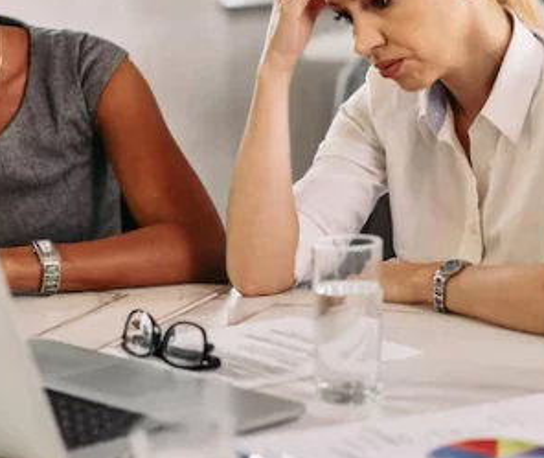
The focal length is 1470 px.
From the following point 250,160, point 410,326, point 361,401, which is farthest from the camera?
point 250,160

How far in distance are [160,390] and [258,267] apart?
466mm

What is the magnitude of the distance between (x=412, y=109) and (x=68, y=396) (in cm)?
85

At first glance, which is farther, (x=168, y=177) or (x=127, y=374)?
(x=168, y=177)

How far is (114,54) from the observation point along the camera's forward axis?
7.04ft

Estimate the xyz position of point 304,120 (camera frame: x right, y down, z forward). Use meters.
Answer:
(0.09, -0.30, 4.12)

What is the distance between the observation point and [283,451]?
3.93 feet

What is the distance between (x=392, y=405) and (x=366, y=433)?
0.09 meters

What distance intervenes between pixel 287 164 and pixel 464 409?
0.70 m

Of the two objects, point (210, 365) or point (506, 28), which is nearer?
point (210, 365)

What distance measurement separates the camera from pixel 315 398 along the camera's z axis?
1.35 m

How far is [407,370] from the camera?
1.43m

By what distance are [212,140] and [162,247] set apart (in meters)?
2.82

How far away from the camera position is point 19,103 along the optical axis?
2153mm

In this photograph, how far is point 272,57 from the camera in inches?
76.9

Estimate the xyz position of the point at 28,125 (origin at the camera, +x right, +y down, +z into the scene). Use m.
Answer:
(-0.35, -0.15, 2.13)

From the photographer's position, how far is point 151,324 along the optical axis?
1.54m

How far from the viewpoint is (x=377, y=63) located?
190cm

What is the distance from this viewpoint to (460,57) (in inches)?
75.3

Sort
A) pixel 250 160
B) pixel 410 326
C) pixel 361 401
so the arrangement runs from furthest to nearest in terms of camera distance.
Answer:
1. pixel 250 160
2. pixel 410 326
3. pixel 361 401

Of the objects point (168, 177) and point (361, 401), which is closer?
point (361, 401)

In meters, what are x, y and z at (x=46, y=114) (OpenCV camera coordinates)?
(-0.32, -0.16, 2.14)

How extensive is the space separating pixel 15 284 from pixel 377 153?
0.57 metres
